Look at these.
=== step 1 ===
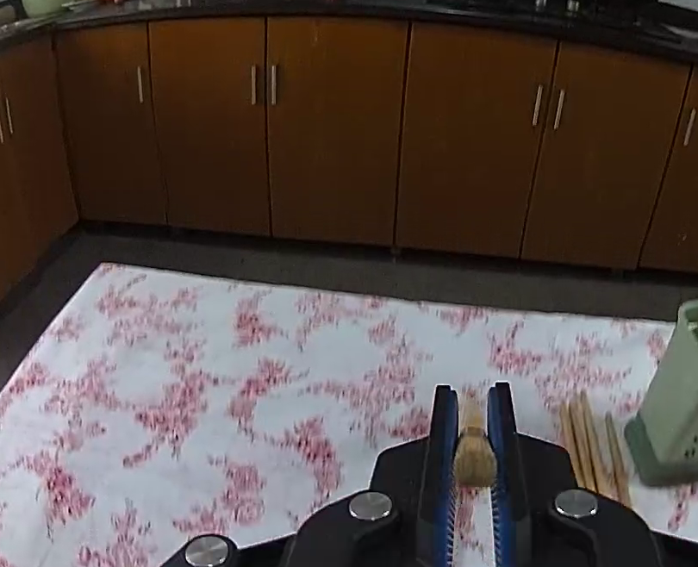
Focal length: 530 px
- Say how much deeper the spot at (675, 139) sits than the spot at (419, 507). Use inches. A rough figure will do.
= 45
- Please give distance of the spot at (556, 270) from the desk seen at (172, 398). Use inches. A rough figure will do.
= 57
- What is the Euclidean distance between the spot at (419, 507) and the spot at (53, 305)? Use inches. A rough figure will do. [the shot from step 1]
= 65
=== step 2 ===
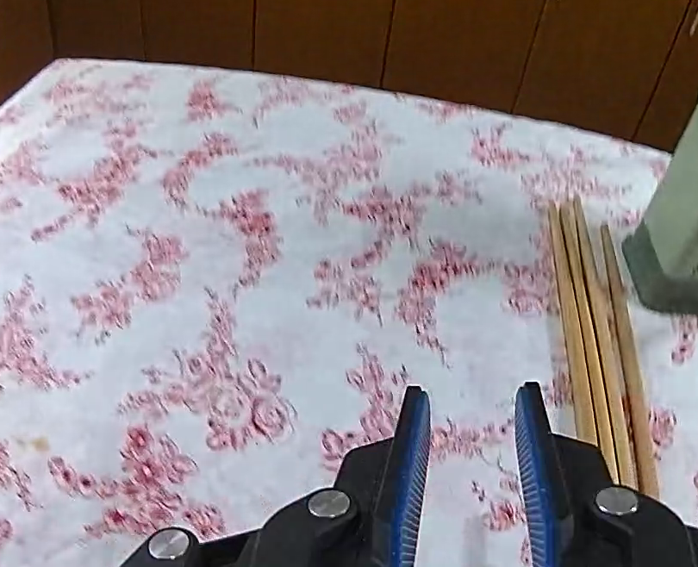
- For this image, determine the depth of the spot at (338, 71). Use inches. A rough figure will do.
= 56
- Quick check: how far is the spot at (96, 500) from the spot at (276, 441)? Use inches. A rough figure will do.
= 3
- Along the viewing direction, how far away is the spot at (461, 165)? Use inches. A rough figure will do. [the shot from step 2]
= 12
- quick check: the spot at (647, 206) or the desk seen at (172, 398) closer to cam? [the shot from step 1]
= desk seen at (172, 398)
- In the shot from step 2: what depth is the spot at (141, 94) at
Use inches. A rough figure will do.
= 14
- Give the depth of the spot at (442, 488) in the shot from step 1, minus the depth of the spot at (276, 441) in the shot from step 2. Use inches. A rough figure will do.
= -4
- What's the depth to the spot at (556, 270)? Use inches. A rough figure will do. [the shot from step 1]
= 62
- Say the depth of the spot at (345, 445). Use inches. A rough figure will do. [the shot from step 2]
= 7
